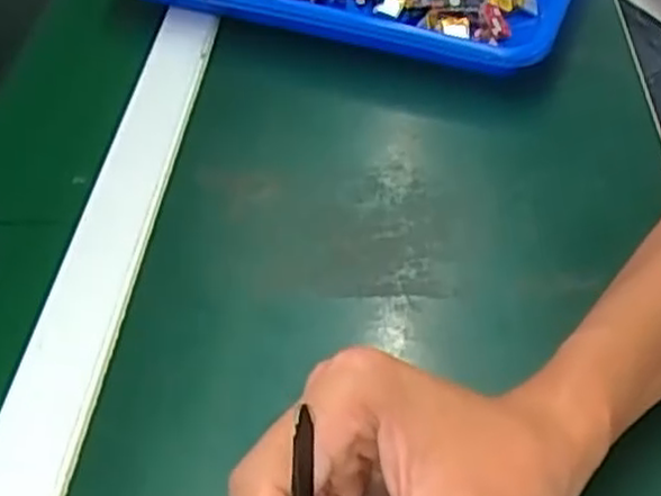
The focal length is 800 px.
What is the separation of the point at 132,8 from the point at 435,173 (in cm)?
37.4

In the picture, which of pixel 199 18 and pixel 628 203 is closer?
pixel 628 203

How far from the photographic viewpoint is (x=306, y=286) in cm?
41.2

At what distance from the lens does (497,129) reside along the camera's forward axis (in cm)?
50.2

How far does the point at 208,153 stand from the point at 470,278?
0.18 m

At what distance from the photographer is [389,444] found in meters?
0.25

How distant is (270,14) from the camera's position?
1.814 ft

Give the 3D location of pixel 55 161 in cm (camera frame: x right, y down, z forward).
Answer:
(-32.3, -10.3, 97.4)

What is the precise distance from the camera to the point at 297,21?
1.792ft

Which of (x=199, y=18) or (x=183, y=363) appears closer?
(x=183, y=363)

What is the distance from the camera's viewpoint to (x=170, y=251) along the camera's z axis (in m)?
0.44

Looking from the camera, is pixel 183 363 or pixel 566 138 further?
pixel 566 138

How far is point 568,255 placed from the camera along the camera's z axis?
0.42 meters

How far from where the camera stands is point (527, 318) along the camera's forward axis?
39.5cm

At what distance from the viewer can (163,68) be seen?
0.56 meters

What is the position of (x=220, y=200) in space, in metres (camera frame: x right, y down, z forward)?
(-0.062, -0.027, 0.462)

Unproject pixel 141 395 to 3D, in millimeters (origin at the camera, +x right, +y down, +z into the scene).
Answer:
(-86, 67, 376)

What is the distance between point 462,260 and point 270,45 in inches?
9.38

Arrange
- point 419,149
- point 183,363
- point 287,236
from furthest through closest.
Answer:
point 419,149, point 287,236, point 183,363

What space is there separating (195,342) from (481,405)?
173mm

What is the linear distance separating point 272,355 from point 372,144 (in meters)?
0.16

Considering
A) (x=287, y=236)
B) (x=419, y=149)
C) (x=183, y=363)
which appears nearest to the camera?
(x=183, y=363)

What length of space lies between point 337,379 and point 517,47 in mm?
319
